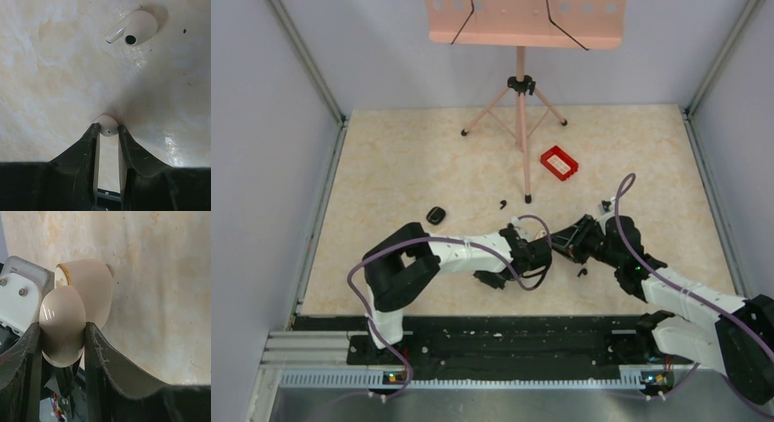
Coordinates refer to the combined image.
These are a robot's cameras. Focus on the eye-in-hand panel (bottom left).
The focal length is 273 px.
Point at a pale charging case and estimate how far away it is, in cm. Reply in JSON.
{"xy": [83, 294], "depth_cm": 14.1}
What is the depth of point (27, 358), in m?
0.093
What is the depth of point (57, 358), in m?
0.132
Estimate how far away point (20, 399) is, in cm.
7.1
